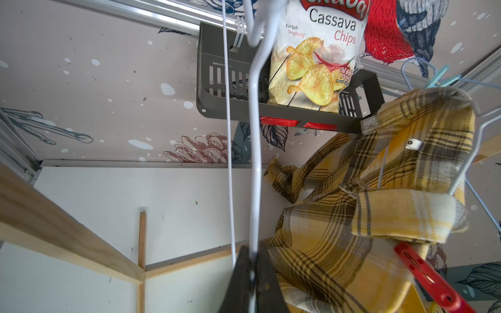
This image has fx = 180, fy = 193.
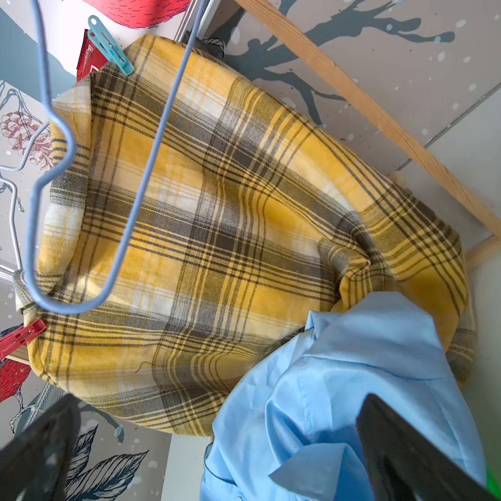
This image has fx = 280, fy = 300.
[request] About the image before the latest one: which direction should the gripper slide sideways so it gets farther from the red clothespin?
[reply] Left
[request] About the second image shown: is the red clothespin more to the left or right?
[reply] Left
